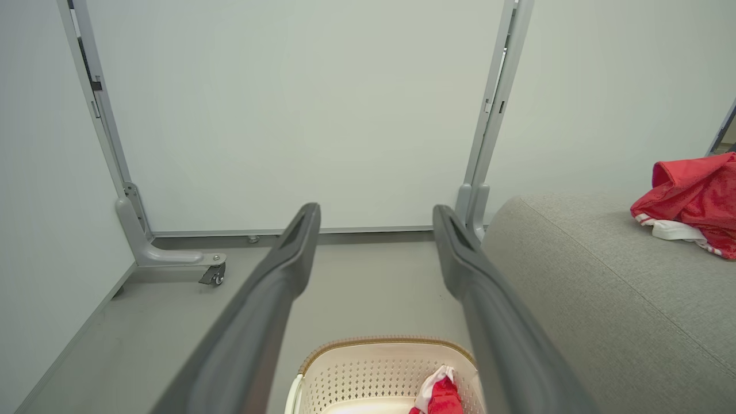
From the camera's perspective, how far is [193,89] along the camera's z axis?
0.665 metres

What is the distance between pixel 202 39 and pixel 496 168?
0.876 meters

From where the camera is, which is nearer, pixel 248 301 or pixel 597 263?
pixel 248 301

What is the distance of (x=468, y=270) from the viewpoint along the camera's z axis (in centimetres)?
7.6

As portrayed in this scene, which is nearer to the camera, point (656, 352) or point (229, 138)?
point (656, 352)

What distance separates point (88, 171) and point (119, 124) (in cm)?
18.8

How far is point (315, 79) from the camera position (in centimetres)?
70.1

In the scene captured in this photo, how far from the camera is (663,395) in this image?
0.307 metres

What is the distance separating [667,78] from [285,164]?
4.071 ft

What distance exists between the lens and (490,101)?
80.5cm

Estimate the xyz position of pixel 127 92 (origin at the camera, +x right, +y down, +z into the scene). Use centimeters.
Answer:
(-56.8, -24.4, 64.2)

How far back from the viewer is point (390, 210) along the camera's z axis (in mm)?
910

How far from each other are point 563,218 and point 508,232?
0.374ft

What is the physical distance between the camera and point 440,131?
0.820 m

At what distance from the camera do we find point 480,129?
83.9 centimetres

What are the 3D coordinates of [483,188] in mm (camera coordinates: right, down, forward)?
(374, -26, 914)

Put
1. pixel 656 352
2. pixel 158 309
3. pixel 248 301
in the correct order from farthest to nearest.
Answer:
1. pixel 158 309
2. pixel 656 352
3. pixel 248 301
